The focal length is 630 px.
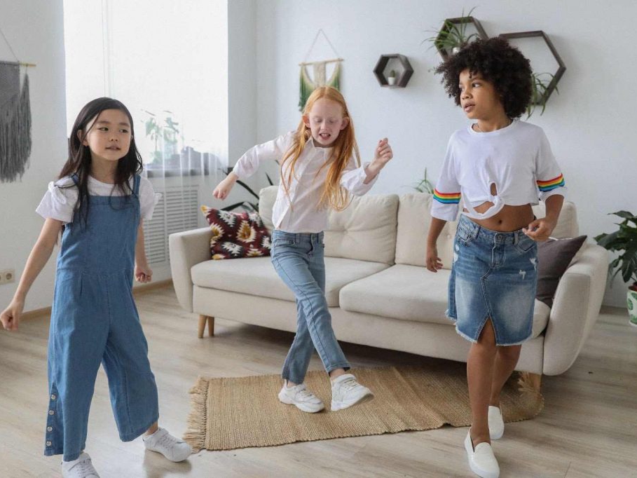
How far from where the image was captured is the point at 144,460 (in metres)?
2.04

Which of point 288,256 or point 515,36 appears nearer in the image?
point 288,256

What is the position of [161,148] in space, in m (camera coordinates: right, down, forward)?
(-1.09, -0.63, 4.38)

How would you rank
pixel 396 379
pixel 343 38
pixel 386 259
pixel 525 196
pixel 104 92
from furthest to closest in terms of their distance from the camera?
pixel 343 38
pixel 104 92
pixel 386 259
pixel 396 379
pixel 525 196

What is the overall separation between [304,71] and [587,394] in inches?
128

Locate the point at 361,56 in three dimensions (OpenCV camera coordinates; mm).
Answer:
(321, -1346, 4631)

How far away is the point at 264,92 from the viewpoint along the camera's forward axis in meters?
5.15

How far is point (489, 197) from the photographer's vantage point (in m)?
1.85

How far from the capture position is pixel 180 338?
3315 millimetres

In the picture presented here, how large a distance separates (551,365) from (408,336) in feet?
1.95

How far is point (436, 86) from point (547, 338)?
2.44m

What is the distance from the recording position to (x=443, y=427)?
228 centimetres

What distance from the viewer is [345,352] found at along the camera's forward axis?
314 cm

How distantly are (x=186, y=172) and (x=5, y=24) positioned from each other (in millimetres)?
1576

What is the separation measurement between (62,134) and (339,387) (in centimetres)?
257

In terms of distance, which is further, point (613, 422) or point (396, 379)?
point (396, 379)

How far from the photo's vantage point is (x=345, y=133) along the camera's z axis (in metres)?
2.21

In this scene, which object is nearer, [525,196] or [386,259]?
[525,196]

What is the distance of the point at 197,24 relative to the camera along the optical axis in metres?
4.64

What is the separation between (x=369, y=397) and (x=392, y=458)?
248 millimetres

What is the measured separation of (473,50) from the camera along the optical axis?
73.1 inches

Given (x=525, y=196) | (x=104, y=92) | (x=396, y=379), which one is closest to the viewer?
(x=525, y=196)

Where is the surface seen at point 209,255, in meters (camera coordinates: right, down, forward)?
(-0.59, 0.09, 3.39)
